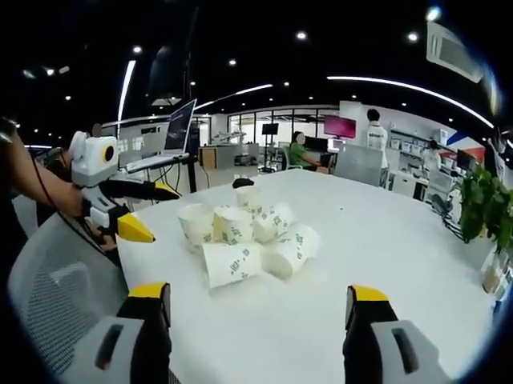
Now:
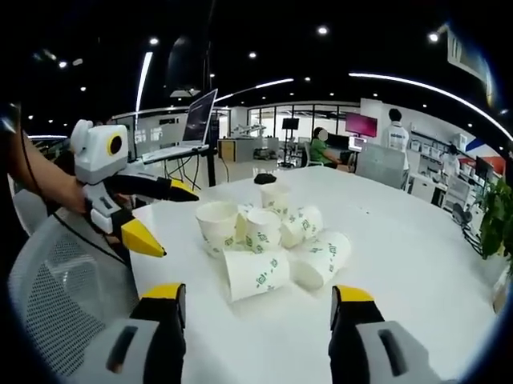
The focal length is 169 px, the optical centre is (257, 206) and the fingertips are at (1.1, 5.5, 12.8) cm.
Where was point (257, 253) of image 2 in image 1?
[231, 245]
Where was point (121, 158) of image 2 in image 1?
[113, 165]
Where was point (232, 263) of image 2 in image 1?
[209, 255]
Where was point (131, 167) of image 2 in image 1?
[120, 174]
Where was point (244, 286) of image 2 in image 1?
[221, 275]
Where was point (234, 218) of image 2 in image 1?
[211, 217]
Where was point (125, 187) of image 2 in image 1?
[116, 190]
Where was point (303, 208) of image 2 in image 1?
[275, 206]
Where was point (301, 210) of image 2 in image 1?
[273, 207]
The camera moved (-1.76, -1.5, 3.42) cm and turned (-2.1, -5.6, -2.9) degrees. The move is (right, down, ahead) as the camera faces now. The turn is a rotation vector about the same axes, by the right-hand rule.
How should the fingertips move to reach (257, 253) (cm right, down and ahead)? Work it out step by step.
In image 1: (231, 245)
Lens distortion: small
Corrected for the turn = (231, 245) rotated by (2.1, 5.6, 2.9) degrees = (246, 237)
Disparity in y = 237 − 253 = -16 px
Pixels from centre = 237 − 206 = 31 px
Depth = (focal length × move down − pixels from centre × move ahead) / disparity = (169 × (-1.5) − 31 × 3.42) / (-16) = (-253.5 − 106.02) / (-16) = -359.52 / (-16) = 22.5 cm
Right of the camera = (x − centre x) × depth / focal length = (257 − 257) × 22.5 / 169 = 0.0 cm
Down from the camera = (y − centre y) × depth / focal length = (253 − 206) × 22.5 / 169 = 6.3 cm
From the fingertips = (right, down, depth) − fingertips = (0.0, 6.3, 22.5) − (1.1, 5.5, 12.8) = (-1.1, 0.8, 9.7) cm
Is that point where the fingertips would close? no
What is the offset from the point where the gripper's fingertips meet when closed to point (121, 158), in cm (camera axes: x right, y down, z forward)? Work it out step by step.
In image 1: (113, 165)
Lens distortion: too large to triangulate
Estimated depth ≈ 16.4 cm
Right of the camera ≈ -18.0 cm
Down from the camera ≈ -6.4 cm
From the fingertips = (right, down, depth) − fingertips = (-18.0, -6.4, 16.4) − (1.1, 5.5, 12.8) = (-19.1, -11.9, 3.6) cm
Is that point where the fingertips would close? no
